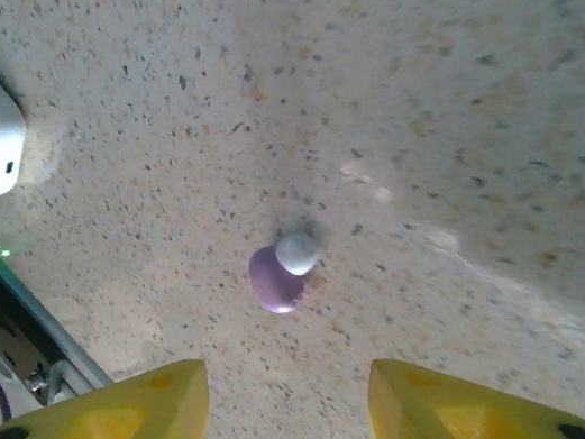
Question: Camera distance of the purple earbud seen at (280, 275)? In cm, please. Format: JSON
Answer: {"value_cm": 13.2}

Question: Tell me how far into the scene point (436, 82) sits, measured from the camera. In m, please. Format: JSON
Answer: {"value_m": 0.100}

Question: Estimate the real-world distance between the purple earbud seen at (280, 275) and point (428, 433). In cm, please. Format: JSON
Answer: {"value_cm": 7.5}

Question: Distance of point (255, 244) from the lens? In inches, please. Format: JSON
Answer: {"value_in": 5.9}

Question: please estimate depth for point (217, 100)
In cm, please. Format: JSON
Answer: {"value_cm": 13.6}

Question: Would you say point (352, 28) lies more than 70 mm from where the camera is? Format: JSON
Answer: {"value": true}

